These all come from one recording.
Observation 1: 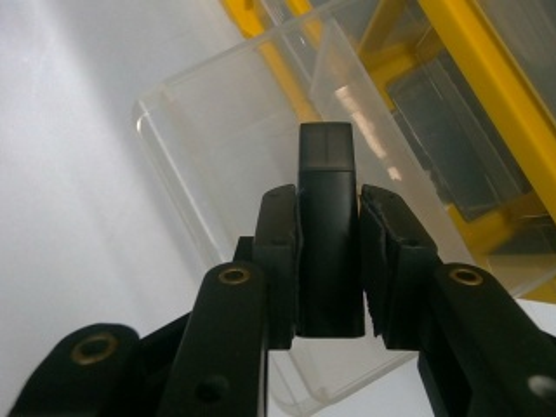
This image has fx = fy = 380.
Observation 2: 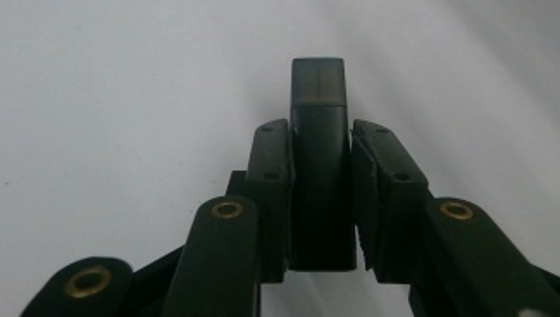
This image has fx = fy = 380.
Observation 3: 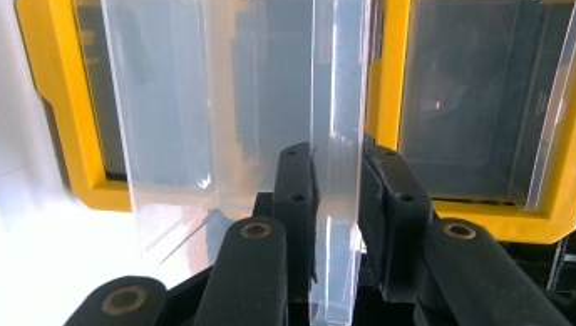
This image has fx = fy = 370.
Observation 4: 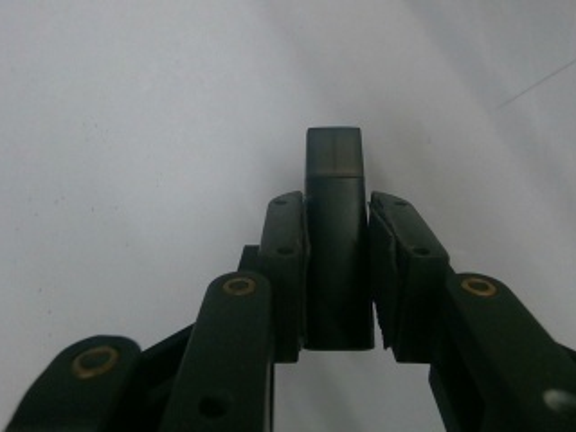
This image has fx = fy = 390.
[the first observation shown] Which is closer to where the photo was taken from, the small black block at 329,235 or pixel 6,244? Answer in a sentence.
Looking at the small black block at 329,235 and pixel 6,244, what sits nearer the lens is the small black block at 329,235.
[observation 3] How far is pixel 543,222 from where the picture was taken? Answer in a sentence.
In camera coordinates, pixel 543,222 has a depth of 7.4 inches.
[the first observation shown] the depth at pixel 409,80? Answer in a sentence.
The depth of pixel 409,80 is 8.6 inches.
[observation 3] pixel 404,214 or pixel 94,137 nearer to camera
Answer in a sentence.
Measured from the camera, the closer of pixel 404,214 and pixel 94,137 is pixel 404,214.
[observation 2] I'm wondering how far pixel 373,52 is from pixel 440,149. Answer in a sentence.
Measured in 3D, the distance from pixel 440,149 to pixel 373,52 is 1.8 inches.
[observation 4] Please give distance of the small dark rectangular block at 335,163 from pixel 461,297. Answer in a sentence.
The vector from the small dark rectangular block at 335,163 to pixel 461,297 has a length of 1.7 inches.
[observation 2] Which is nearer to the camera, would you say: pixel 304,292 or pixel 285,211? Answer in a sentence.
Out of pixel 304,292 and pixel 285,211, closest to the camera is pixel 285,211.
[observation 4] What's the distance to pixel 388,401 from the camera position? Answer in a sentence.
Pixel 388,401 is at a depth of 4.9 inches.
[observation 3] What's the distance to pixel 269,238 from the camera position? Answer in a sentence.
Pixel 269,238 sits 2.7 inches from the camera.
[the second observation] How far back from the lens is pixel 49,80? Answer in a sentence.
The depth of pixel 49,80 is 5.6 inches.
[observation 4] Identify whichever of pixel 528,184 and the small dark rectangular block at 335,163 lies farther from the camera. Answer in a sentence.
In terms of distance to the camera, between pixel 528,184 and the small dark rectangular block at 335,163 the larger belongs to pixel 528,184.
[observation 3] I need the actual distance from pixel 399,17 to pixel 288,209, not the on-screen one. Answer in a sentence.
Pixel 399,17 and pixel 288,209 are 5.6 inches apart.
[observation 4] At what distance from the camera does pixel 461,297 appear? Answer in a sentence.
The distance from the camera to pixel 461,297 is 2.6 inches.
